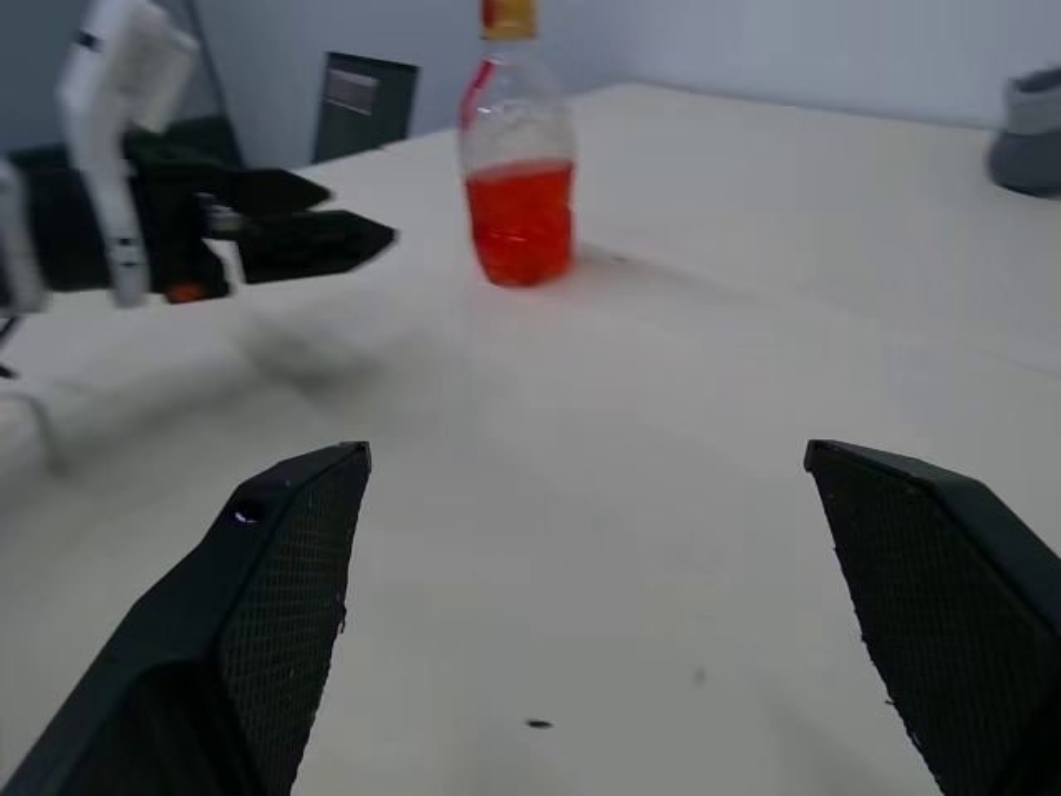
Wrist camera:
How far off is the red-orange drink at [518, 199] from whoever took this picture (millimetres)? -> roughly 377 millimetres
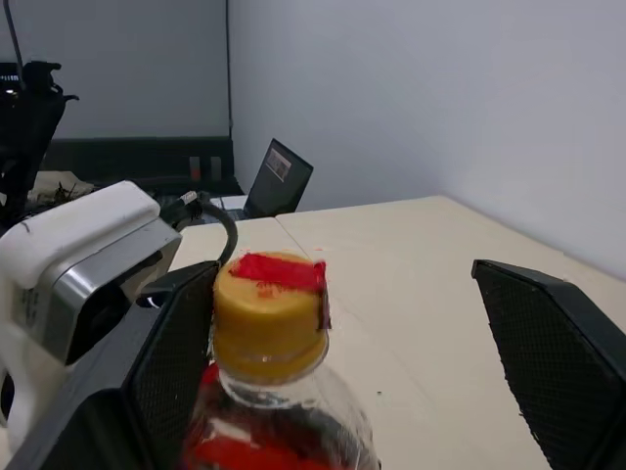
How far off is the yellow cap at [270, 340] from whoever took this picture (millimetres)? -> roughly 86 millimetres
